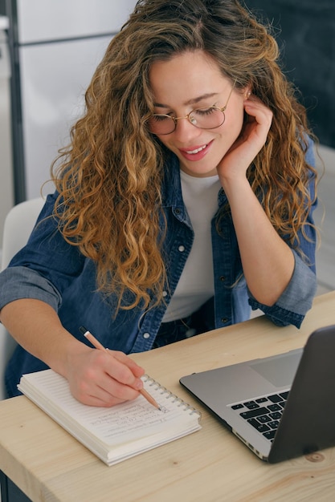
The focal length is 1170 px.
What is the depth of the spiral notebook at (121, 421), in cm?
165.4
